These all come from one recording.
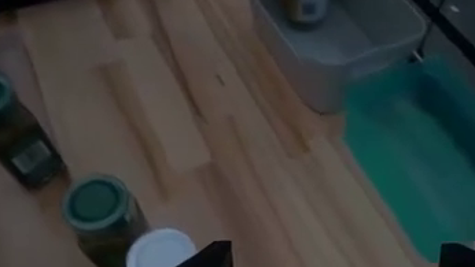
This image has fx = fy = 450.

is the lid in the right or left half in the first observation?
Left
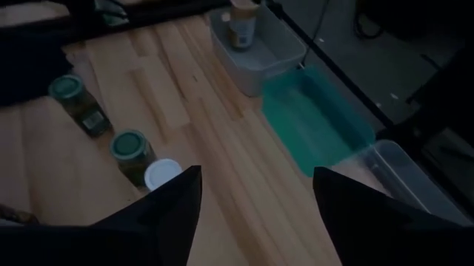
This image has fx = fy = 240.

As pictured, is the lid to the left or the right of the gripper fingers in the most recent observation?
Left
